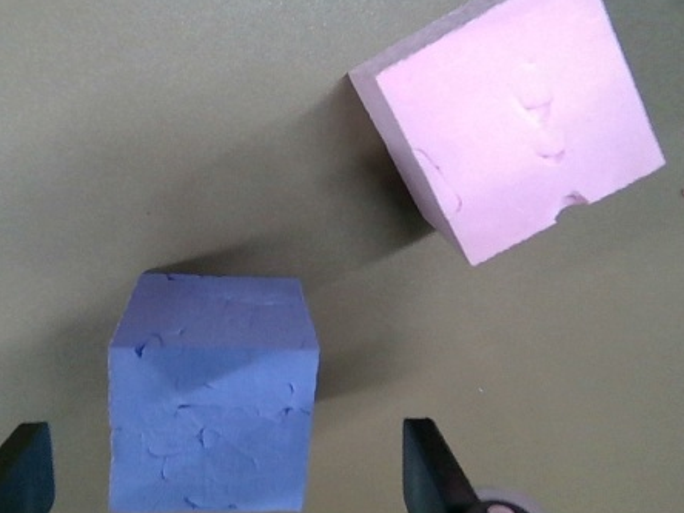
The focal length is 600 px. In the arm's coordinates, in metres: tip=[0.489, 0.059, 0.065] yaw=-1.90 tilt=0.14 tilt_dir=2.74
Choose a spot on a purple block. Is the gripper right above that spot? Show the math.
Purple block: pixel (211, 393)
Spot straight below the gripper: (231, 399)
Error right in the picture ≈ -0.006 m
Error up in the picture ≈ 0.002 m
Picture right, in the arm's axes = (cos(yaw), sin(yaw)) = (cos(-1.90), sin(-1.90)) = (-0.323, -0.946)
Picture up, in the arm's axes = (-sin(yaw), cos(yaw)) = (0.946, -0.323)
Move = error right × picture right + error up × picture up = -0.006 × (-0.323, -0.946) + 0.002 × (0.946, -0.323) = (0.004, 0.005) m
Goal = tip + move = (0.489, 0.059) + (0.004, 0.005) = (0.493, 0.064) m
Length of the move = √(0.004² + 0.005²) = 0.006 m
Lined up (within 0.02 m)? 0.006 < 0.02, so yes
